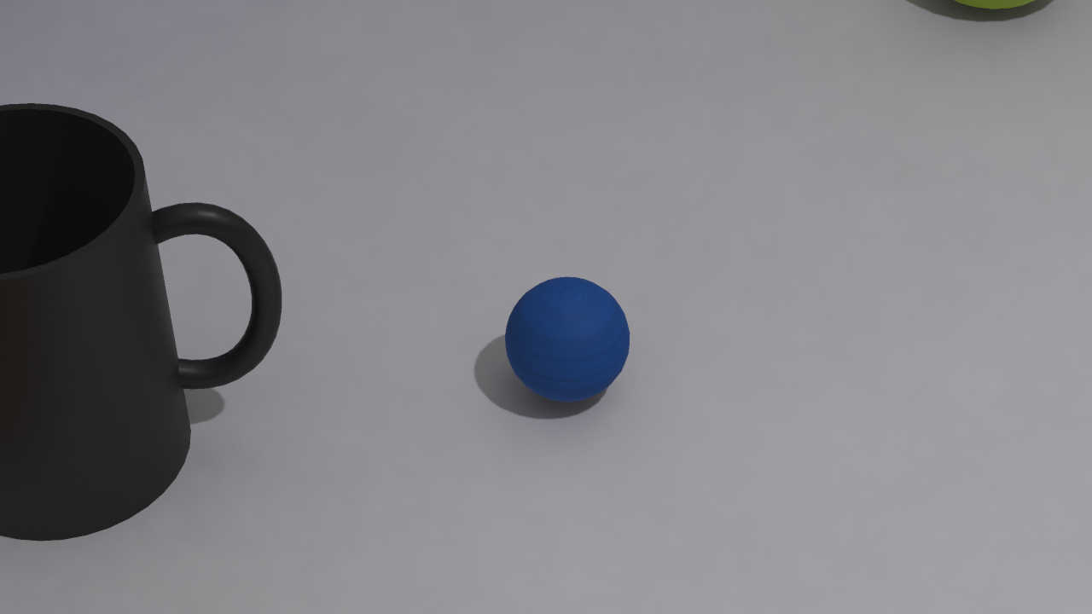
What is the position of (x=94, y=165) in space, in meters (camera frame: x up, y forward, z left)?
(0.046, 0.673, 0.145)

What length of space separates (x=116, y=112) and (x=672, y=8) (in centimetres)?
24.0

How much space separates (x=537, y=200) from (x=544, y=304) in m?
0.112

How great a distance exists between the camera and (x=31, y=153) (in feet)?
2.217

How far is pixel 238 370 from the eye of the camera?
69.4cm

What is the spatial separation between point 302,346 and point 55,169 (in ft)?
0.376

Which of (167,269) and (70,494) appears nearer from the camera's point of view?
(70,494)

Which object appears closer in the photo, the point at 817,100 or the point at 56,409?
the point at 56,409

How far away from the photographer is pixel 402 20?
2.935ft

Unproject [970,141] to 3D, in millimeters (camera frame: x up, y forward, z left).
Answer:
(66, 829, -168)

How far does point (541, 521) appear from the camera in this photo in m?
0.684

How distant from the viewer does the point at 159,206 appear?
2.639 feet

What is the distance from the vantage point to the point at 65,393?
0.639 m

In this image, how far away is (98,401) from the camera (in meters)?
0.648

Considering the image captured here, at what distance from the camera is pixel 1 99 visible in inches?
33.70

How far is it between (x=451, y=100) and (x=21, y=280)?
283 millimetres

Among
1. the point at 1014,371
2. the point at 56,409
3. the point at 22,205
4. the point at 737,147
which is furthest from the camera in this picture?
the point at 737,147

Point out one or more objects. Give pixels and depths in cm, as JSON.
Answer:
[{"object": "mug", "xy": [98, 325], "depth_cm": 63.1}]
